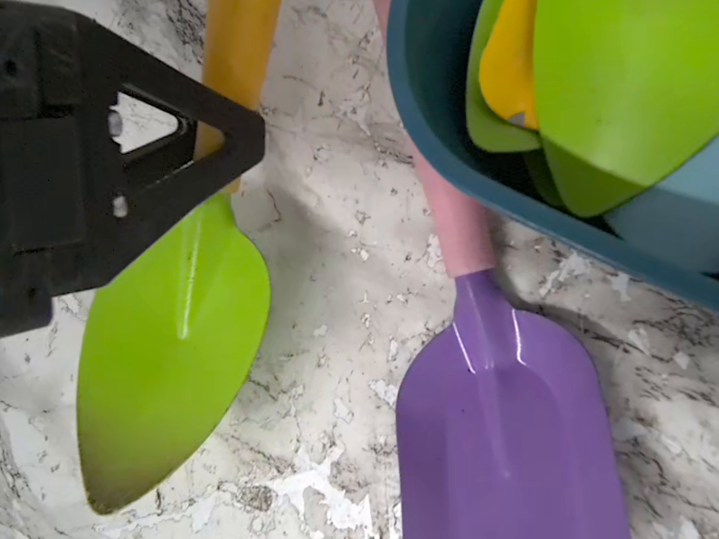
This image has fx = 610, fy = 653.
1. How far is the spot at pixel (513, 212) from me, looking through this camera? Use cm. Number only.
14.5
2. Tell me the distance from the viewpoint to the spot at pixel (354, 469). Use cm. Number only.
22.9
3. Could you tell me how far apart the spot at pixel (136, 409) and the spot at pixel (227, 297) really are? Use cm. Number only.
4.8
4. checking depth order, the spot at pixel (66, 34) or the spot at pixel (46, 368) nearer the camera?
spot at pixel (66, 34)
